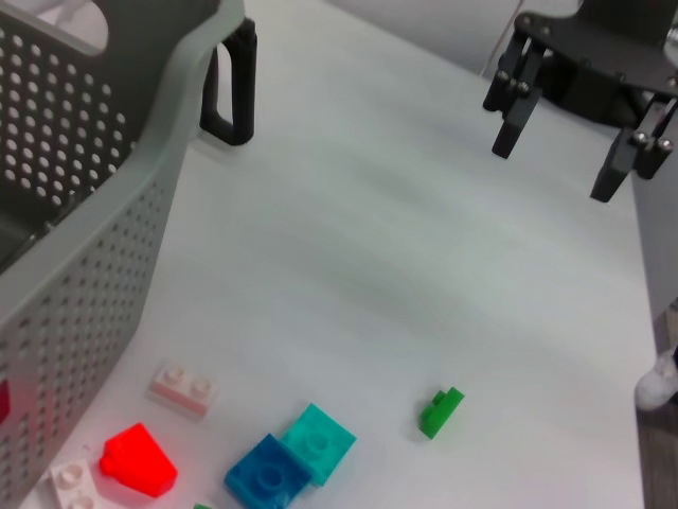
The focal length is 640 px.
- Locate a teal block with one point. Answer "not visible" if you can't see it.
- 318,440
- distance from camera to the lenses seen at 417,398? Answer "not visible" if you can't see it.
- not visible
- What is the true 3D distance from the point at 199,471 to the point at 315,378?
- 91mm
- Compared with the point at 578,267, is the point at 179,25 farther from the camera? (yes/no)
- No
